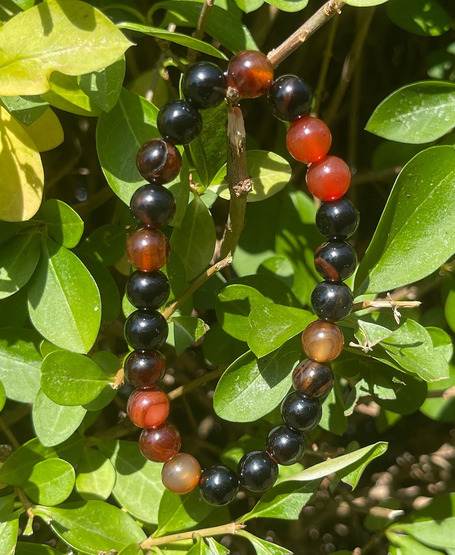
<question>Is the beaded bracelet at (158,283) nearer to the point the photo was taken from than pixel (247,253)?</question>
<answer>Yes.</answer>
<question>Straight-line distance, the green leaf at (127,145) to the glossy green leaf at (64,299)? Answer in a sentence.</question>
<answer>Measured in 3D, the distance from the green leaf at (127,145) to the glossy green leaf at (64,299) is 3.1 centimeters.</answer>
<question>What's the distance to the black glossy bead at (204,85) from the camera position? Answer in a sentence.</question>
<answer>Seen from the camera, the black glossy bead at (204,85) lies at a depth of 14.5 centimeters.</answer>
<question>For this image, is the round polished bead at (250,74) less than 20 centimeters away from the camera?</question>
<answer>Yes.</answer>
